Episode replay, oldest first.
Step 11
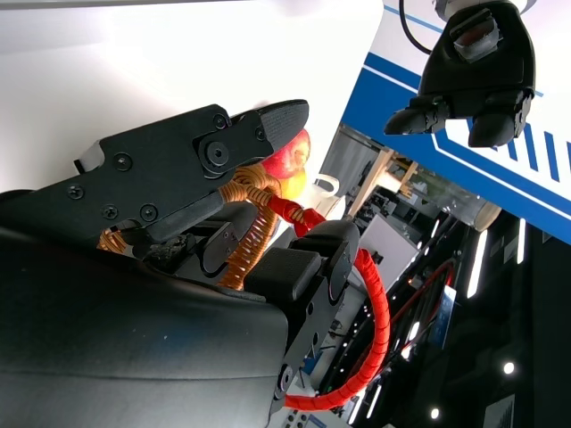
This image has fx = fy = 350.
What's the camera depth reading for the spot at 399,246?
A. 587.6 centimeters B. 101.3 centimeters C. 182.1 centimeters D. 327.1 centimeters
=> C
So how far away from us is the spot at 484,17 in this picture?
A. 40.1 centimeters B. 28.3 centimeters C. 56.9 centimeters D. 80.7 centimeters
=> B
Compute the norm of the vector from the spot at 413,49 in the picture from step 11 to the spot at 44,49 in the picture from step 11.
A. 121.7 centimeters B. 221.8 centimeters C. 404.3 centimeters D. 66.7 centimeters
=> A
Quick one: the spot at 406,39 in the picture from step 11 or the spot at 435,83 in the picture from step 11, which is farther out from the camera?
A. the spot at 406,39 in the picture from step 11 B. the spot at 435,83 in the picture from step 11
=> A
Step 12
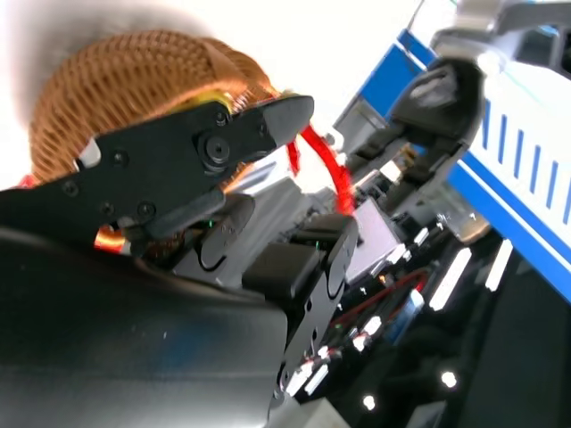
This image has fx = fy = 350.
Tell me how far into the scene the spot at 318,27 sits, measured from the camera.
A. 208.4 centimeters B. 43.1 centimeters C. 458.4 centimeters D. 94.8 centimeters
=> B
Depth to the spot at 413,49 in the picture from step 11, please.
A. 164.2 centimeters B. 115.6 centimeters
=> B
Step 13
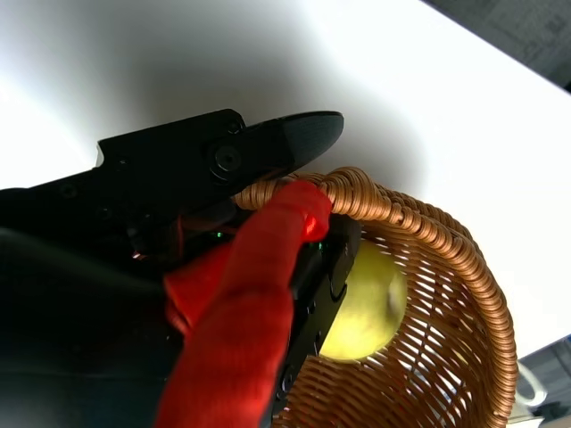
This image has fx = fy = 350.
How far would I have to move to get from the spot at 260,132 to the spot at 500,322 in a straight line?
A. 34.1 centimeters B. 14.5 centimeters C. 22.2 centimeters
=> B
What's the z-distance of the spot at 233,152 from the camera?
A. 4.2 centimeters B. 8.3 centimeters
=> B
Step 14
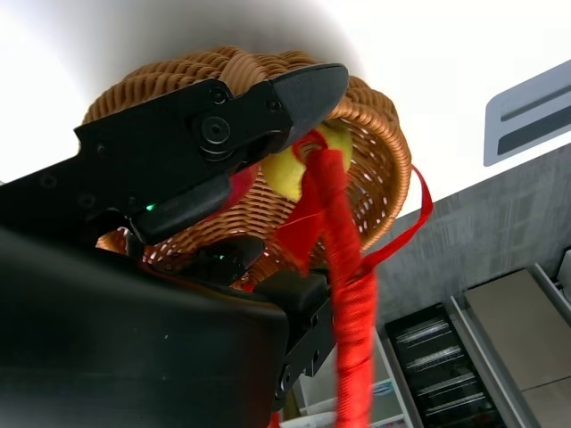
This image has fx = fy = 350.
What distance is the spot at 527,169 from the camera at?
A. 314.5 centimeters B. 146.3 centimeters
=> B
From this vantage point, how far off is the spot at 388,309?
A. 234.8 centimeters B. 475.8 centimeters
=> A
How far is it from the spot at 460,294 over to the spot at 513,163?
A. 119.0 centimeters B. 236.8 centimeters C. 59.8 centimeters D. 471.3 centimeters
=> B
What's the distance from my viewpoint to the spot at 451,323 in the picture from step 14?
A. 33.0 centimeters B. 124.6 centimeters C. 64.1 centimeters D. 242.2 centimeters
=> D
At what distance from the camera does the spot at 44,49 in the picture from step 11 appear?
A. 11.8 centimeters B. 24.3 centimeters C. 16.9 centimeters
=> C
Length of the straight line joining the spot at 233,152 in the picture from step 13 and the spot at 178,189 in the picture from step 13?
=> 1.6 centimeters
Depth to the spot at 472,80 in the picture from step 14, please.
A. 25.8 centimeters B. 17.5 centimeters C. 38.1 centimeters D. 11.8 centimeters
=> A
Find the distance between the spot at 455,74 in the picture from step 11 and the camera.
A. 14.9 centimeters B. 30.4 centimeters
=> B
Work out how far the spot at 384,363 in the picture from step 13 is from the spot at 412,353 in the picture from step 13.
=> 2.1 centimeters
